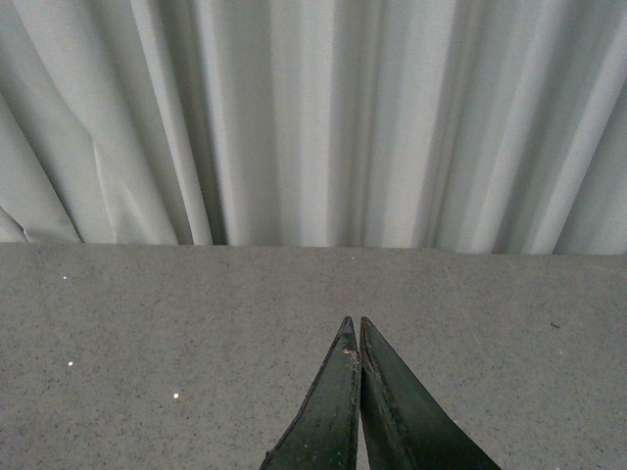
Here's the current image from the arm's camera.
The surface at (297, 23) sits 0.467 metres from the camera.
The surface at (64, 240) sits 0.614 metres from the camera.
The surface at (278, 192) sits 0.617 metres from the camera.
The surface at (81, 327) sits 0.464 metres from the camera.
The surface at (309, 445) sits 0.060 metres from the camera.
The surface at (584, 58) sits 0.489 metres from the camera.
